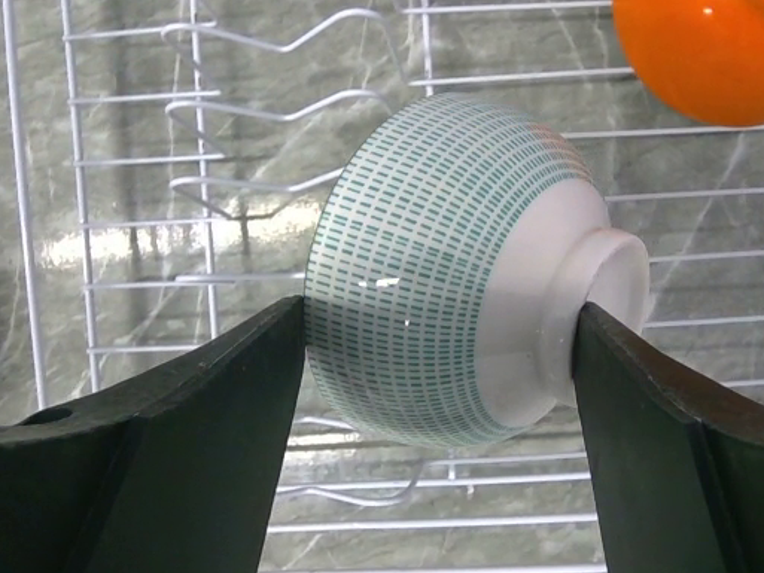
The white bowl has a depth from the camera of 13.6 cm.
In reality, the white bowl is 7.4 cm wide.
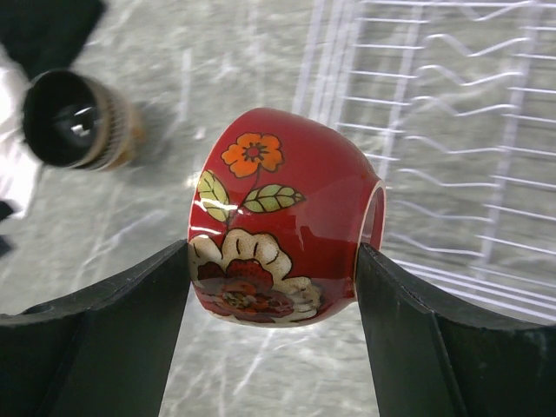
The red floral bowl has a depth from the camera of 13.2 cm.
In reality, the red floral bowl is 6.9 cm wide.
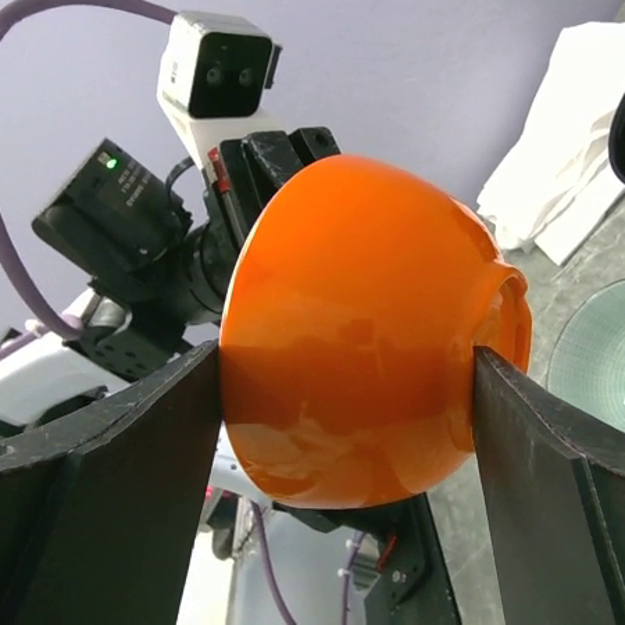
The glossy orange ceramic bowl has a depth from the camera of 13.1 cm.
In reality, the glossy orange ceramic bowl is 7.0 cm wide.
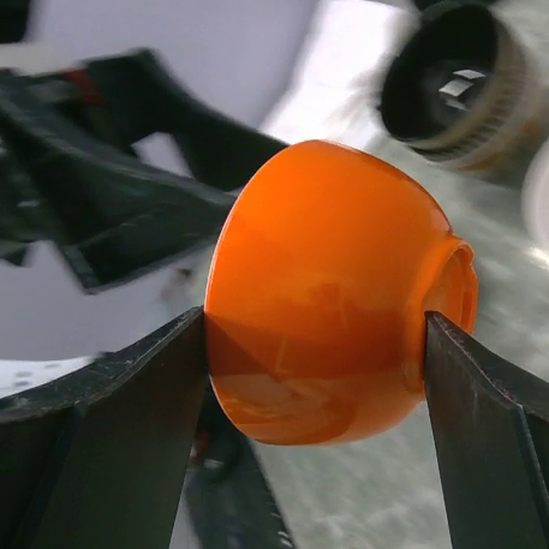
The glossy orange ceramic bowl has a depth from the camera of 13.6 cm.
